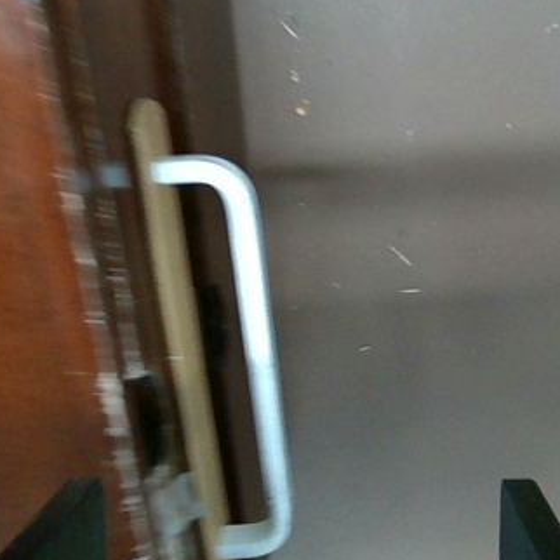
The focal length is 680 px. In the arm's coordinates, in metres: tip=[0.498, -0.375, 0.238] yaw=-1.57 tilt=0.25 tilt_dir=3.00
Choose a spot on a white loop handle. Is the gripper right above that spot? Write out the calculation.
White loop handle: pixel (256, 355)
Where the gripper would land: (341, 210)
Gap right in the picture: about -0.025 m
Gap up in the picture: about -0.006 m
Picture right, in the arm's axes = (cos(yaw), sin(yaw)) = (cos(-1.57), sin(-1.57)) = (0.001, -1.000)
Picture up, in the arm's axes = (-sin(yaw), cos(yaw)) = (1.000, 0.001)
Move = gap right * picture right + gap up * picture up = -0.025 * (0.001, -1.000) + (-0.006) * (1.000, 0.001) = (-0.006, 0.025) m
Target = tip + move = (0.498, -0.375) + (-0.006, 0.025) = (0.492, -0.350) m
Distance to move = sqrt((-0.006)^2 + 0.025^2) = 0.026 m
Lined up (within 0.02 m)? 0.026 >= 0.02, so no
